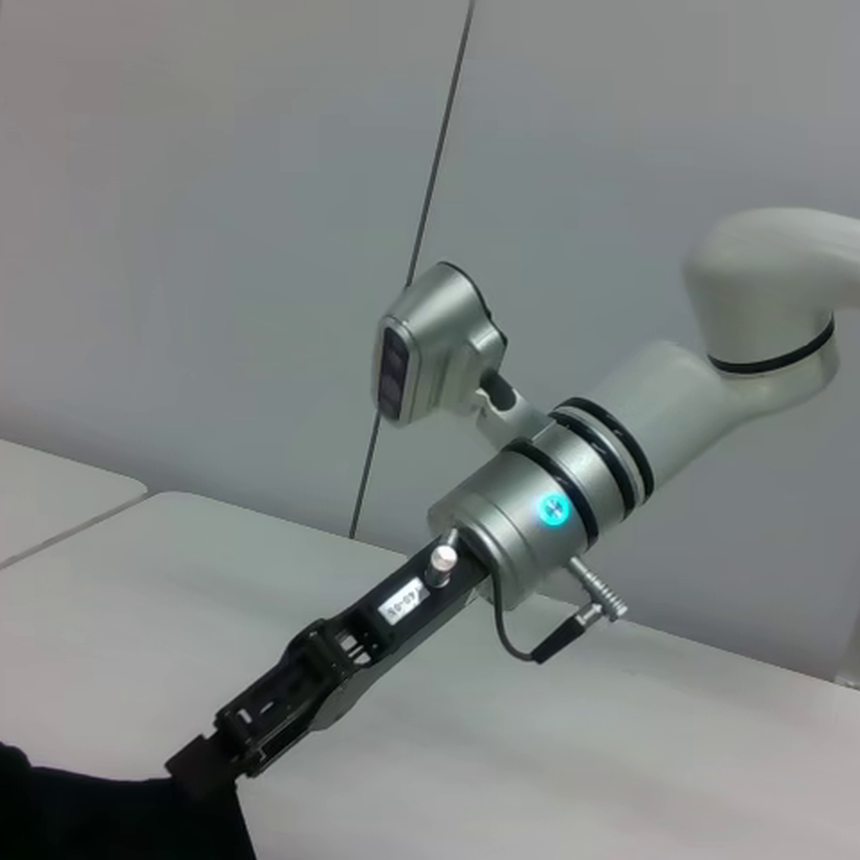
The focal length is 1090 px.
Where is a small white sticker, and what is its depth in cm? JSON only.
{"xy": [404, 601], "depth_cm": 44.0}
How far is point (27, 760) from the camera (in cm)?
45.3
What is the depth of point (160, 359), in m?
0.917
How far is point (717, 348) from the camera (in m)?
0.517
